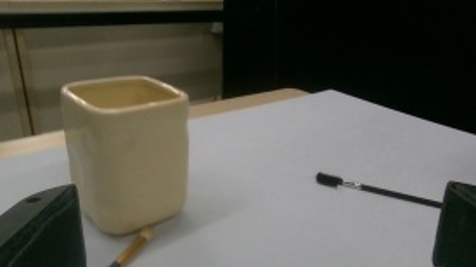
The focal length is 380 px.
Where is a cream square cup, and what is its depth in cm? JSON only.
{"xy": [125, 149], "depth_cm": 27.0}
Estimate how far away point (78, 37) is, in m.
1.48
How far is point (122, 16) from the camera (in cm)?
116.0
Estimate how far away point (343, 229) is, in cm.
34.1
